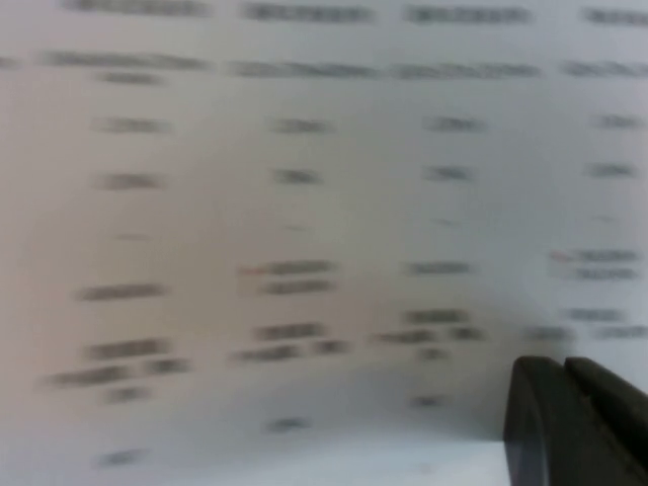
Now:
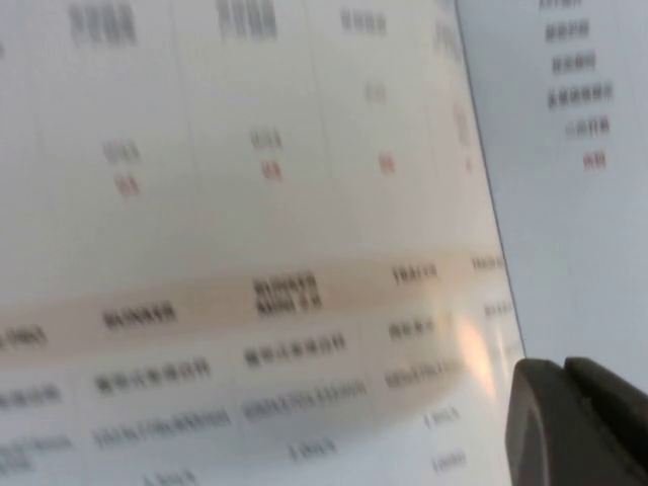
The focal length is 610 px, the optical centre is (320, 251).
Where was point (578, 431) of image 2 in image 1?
on the gripper
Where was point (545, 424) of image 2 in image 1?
on the gripper
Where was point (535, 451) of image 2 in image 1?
on the gripper
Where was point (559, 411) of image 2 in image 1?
on the gripper
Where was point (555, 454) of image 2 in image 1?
on the gripper
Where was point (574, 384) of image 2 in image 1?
on the gripper
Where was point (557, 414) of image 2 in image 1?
on the gripper
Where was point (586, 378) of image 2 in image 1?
on the gripper
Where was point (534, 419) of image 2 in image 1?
on the gripper
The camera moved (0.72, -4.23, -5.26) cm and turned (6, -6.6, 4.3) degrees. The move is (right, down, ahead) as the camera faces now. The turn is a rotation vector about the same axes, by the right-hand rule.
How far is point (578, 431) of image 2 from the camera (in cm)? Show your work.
Match in image 1: it moves with the camera, so can't triangulate
Estimated depth ≈ 8.4 cm
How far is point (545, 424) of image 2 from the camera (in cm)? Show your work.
Match in image 1: it moves with the camera, so can't triangulate
Estimated depth ≈ 8.8 cm
